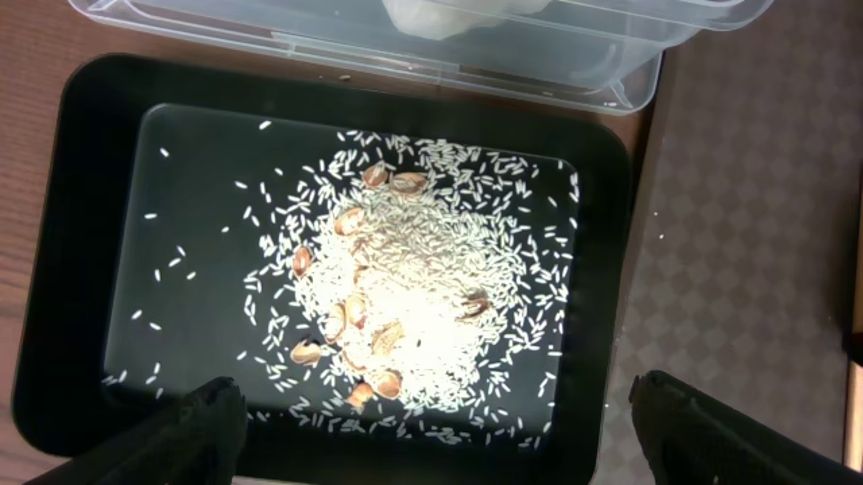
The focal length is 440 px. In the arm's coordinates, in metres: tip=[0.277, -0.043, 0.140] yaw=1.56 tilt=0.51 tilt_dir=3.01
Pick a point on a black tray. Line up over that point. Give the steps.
Black tray: at (68, 412)
Where the gripper would land: (414, 318)
Error right in the picture ≈ -0.171 m
Error up in the picture ≈ -0.045 m
Picture right, in the arm's axes = (cos(yaw), sin(yaw)) = (cos(1.56), sin(1.56)) = (0.011, 1.000)
Picture up, in the arm's axes = (-sin(yaw), cos(yaw)) = (-1.000, 0.011)
Move = error right · picture right + error up · picture up = -0.171 · (0.011, 1.000) + (-0.045) · (-1.000, 0.011) = (0.043, -0.171) m
Target = tip + move = (0.277, -0.043) + (0.043, -0.171) = (0.320, -0.214) m
Distance to move = √(0.043² + (-0.171)²) = 0.176 m
Lined up already (within 0.02 m)? 0.176 ≥ 0.02, so no
